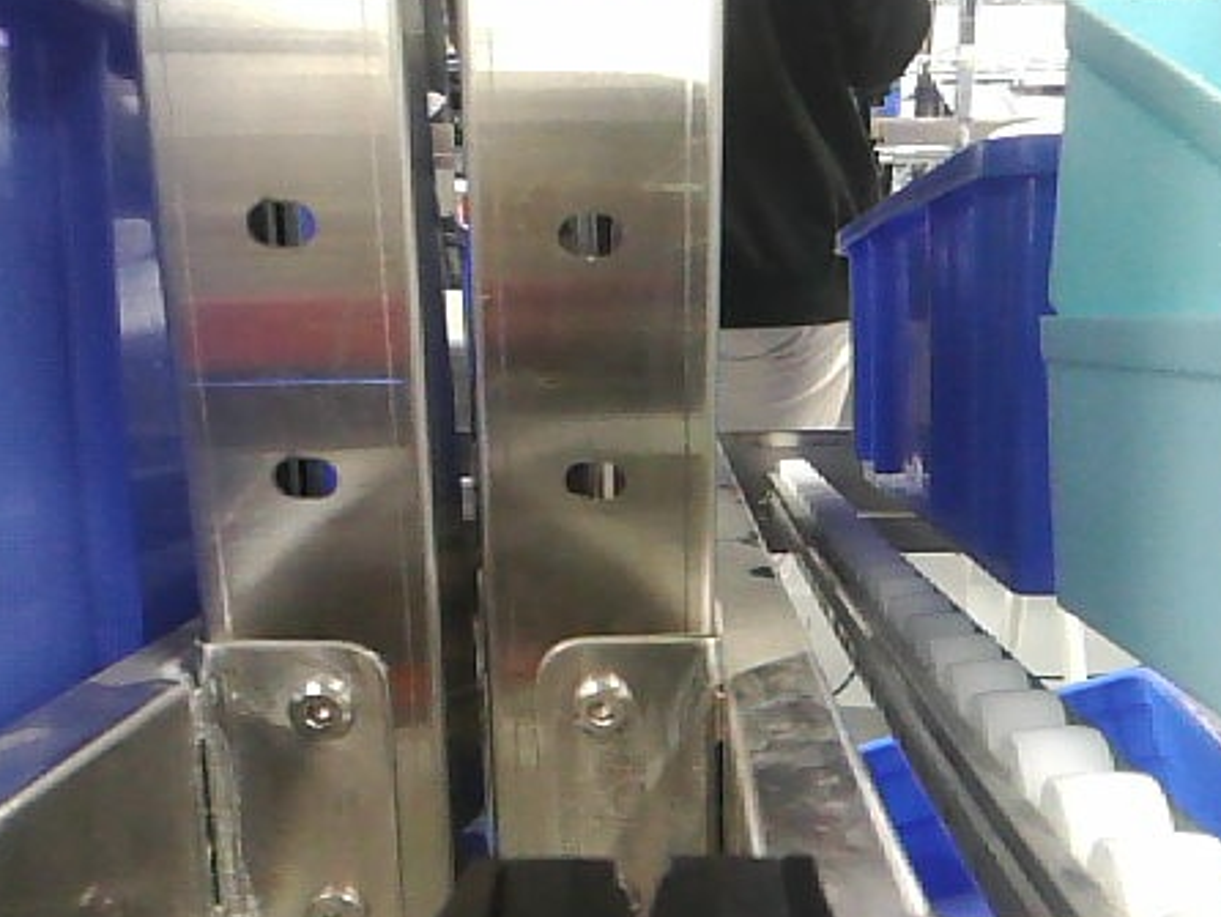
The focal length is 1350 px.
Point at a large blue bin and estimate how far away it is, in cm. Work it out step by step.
Pixel: (973, 428)
Opposite edges: (945, 528), (950, 159)
Size in the image = sqrt((950 - 945)^2 + (528 - 159)^2) = 369 px
True size ≈ 16.3 cm
Depth = focal length * true size / size in the image = 1350 * 16.3 / 369 = 59.6 cm
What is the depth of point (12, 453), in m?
0.272
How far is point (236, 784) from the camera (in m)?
0.289
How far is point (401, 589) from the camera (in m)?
0.279
